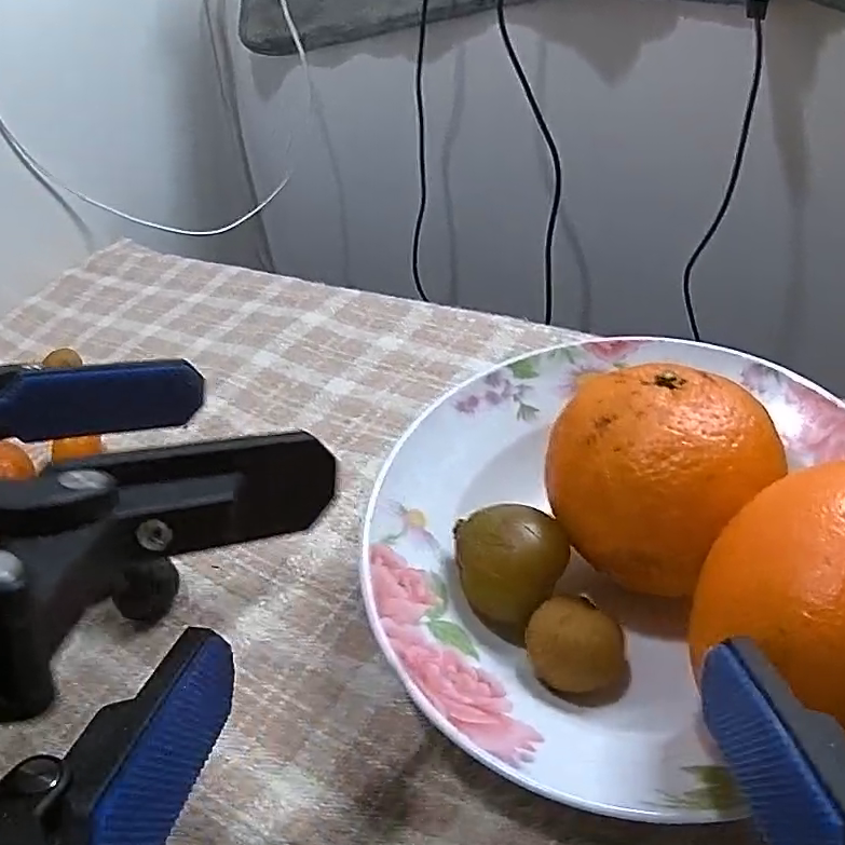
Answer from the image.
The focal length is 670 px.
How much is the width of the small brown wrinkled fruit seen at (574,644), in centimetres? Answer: 2.6
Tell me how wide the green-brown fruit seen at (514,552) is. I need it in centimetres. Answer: 3.2
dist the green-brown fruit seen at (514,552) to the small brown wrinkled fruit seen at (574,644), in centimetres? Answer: 3.0
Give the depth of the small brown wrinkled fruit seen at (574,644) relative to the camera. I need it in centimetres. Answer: 16.3
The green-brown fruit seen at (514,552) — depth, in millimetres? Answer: 176
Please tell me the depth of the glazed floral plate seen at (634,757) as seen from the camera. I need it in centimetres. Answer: 14.3
